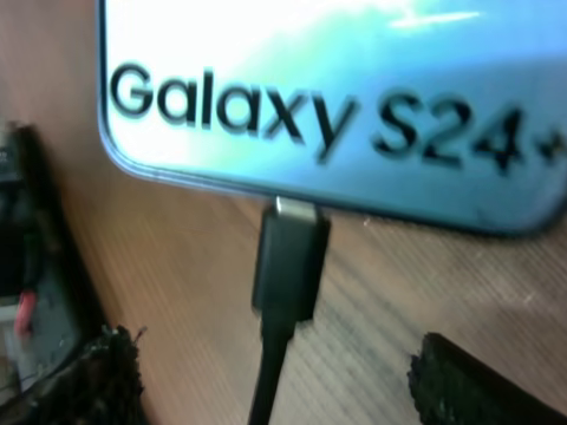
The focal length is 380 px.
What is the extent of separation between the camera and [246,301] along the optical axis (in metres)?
0.217

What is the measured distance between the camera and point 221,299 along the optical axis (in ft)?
0.747

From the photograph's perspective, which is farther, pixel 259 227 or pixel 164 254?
pixel 164 254

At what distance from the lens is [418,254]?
6.45 inches

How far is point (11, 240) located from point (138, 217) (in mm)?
99

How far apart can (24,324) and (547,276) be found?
1.178ft

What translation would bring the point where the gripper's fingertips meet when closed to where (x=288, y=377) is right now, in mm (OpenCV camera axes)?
(3, 51, 103)

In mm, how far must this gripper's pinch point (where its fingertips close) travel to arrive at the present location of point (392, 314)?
89

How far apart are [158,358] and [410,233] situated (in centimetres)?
18.9

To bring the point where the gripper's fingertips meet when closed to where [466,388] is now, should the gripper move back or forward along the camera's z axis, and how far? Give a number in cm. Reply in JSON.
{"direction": "back", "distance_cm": 2.4}

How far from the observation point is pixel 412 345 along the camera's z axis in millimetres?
163

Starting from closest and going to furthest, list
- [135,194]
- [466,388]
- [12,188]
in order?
1. [466,388]
2. [135,194]
3. [12,188]

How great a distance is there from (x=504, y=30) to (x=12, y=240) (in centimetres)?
33.4

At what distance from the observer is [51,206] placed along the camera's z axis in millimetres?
335

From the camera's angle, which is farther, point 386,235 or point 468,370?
point 386,235

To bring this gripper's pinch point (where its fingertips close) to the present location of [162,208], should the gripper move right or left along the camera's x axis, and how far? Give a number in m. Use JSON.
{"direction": "left", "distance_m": 0.083}

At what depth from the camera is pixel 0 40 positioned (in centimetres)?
47.0

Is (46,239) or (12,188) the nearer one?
(46,239)

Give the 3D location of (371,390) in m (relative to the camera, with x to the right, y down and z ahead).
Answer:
(0.040, 0.080, 0.173)

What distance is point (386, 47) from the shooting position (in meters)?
0.045

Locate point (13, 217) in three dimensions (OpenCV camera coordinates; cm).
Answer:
(-24.5, 0.5, 34.6)

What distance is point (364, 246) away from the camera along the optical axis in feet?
0.584

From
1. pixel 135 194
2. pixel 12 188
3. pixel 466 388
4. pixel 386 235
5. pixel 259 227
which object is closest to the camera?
pixel 466 388

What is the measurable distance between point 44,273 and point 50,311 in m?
0.029

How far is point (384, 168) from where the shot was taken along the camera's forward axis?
0.050 metres

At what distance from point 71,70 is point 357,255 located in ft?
1.069

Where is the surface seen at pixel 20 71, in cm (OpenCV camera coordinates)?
(-29.4, -15.8, 42.5)
